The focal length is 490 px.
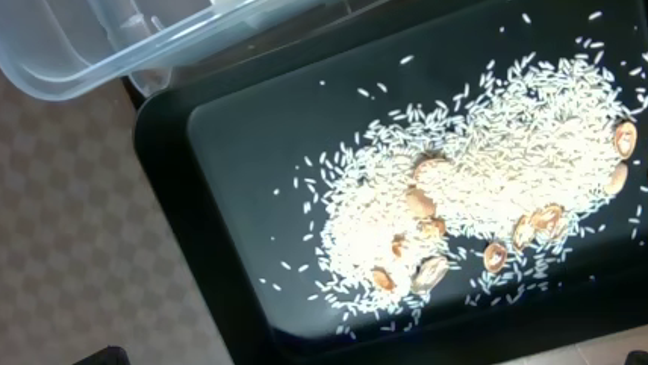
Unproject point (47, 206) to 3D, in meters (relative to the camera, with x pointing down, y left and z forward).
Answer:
(0.015, 0.165, 0.310)

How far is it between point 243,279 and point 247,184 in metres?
0.059

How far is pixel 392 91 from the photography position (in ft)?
0.867

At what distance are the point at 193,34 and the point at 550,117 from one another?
182mm

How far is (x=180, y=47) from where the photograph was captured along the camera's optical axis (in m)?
0.182

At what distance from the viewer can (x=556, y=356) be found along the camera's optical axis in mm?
284

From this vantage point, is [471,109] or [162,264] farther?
[162,264]

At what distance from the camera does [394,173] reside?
272 mm

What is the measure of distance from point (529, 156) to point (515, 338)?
104 mm

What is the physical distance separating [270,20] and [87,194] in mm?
154

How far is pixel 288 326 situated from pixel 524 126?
18.3 cm

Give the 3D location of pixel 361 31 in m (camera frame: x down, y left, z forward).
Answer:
(-0.078, -0.020, 0.258)

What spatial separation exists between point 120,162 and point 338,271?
0.464 ft

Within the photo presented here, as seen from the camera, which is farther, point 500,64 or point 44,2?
point 500,64

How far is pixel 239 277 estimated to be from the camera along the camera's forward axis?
29.9 centimetres

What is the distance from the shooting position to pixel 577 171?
255 millimetres

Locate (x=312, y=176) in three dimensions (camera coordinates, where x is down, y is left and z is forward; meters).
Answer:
(-0.003, 0.006, 0.281)

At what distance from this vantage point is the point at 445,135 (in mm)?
264

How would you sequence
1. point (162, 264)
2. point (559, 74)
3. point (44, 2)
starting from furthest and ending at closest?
point (162, 264) > point (559, 74) > point (44, 2)

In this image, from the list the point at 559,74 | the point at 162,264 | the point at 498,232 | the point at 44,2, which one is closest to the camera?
the point at 44,2

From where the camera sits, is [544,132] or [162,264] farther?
[162,264]

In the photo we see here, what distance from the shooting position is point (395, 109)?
0.266m

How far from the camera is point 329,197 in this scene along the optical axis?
28.2cm
